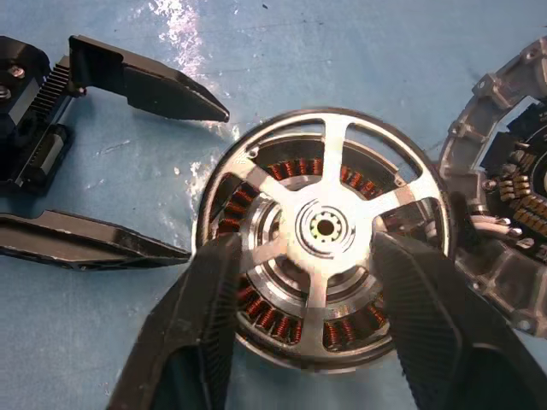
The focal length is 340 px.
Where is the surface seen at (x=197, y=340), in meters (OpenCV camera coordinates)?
(-0.013, 0.024, 0.061)

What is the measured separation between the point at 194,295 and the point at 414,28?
24.1cm

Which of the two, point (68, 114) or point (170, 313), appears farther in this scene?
point (68, 114)

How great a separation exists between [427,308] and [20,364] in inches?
5.80

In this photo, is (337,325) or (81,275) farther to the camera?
(81,275)

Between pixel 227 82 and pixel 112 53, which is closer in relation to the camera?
pixel 112 53

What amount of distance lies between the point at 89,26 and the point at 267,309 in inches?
7.88

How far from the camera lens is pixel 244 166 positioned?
0.119m

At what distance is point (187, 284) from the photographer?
0.074m

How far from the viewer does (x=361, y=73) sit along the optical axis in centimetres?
20.7

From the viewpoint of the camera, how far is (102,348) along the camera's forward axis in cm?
13.3

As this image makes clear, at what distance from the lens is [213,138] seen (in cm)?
17.8

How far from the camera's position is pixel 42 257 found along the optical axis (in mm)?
113

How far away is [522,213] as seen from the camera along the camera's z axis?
107 millimetres

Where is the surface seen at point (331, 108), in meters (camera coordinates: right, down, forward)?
(0.021, -0.034, 0.116)

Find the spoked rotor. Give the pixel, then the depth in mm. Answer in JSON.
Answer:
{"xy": [325, 229], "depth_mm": 110}

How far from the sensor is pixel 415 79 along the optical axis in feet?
0.687
